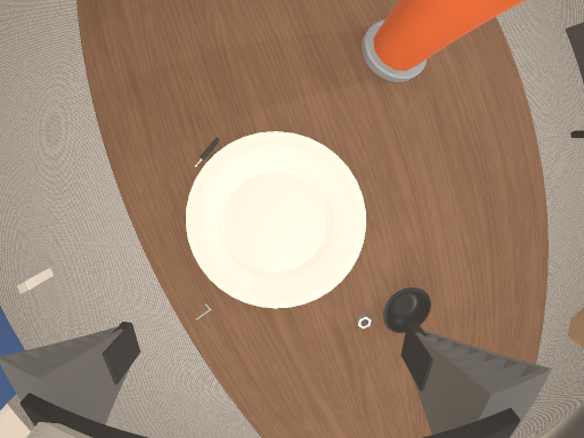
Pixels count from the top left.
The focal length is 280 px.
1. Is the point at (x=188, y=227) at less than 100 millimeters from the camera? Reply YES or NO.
NO.
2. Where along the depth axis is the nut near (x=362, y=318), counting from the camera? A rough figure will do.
387 millimeters.
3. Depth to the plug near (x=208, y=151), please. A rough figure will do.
340 millimeters.
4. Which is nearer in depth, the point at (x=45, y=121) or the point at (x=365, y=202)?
The point at (x=365, y=202).
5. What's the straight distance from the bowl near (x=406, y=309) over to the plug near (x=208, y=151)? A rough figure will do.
367 millimeters.
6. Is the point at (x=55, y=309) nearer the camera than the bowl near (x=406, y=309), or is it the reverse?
The bowl near (x=406, y=309).
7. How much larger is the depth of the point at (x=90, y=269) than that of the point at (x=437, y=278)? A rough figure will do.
923 millimeters.
